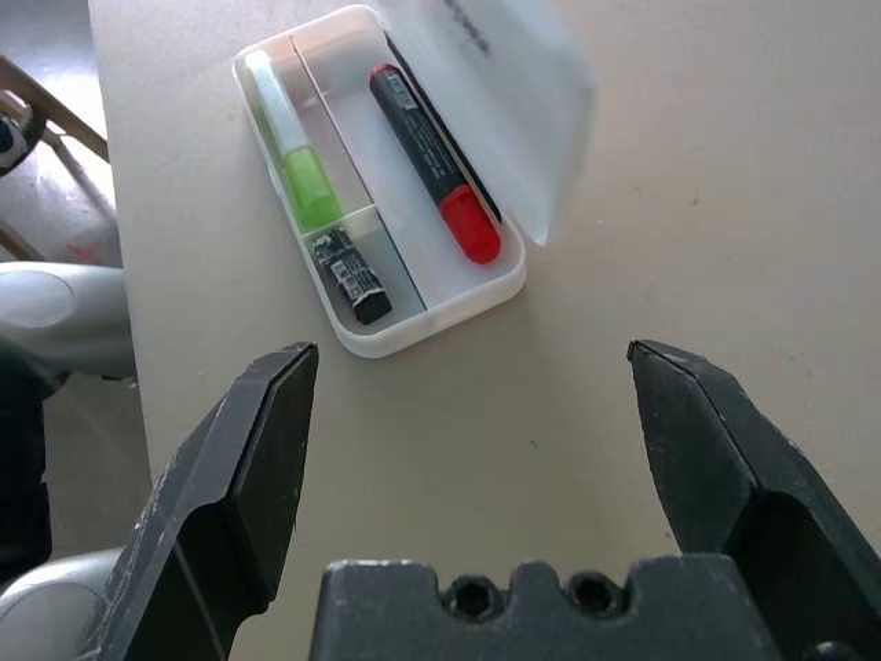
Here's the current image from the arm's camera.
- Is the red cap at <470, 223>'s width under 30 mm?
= Yes.
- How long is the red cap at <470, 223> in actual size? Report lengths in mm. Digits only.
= 35
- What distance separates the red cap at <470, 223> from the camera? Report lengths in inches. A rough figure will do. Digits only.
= 9
